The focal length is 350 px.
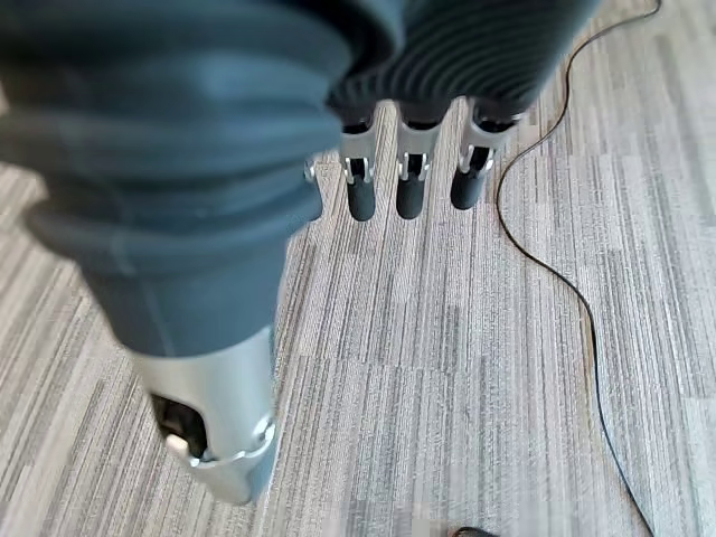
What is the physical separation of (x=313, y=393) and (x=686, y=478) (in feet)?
1.90

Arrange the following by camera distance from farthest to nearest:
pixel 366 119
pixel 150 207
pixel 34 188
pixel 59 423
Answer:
1. pixel 34 188
2. pixel 59 423
3. pixel 366 119
4. pixel 150 207

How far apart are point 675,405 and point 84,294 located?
47.13 inches

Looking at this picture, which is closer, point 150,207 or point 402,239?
point 150,207

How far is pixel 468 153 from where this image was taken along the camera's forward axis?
14.0cm

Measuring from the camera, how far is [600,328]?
610 mm

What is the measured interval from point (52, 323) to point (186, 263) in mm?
1060

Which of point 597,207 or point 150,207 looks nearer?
point 150,207

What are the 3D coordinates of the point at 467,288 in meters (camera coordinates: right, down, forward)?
(0.243, 0.004, 0.687)

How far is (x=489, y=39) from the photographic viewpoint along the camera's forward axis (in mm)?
61

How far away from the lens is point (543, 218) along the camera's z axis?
2.322 feet

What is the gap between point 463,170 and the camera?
15.7 cm

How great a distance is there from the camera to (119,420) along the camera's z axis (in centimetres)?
71.4

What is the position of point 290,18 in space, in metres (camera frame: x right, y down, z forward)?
(-0.006, -0.032, 0.042)

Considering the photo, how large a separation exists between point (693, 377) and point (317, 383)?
0.61 meters

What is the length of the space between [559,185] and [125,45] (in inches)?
33.62

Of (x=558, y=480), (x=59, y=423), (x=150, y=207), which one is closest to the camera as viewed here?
(x=150, y=207)

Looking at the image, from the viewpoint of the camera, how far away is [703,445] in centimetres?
51.6

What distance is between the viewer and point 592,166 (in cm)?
72.6

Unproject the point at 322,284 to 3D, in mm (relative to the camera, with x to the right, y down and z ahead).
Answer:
(-41, -3, 750)

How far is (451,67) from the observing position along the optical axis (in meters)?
0.07

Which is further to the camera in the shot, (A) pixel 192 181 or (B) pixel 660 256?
(B) pixel 660 256

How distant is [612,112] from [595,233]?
11.92 inches
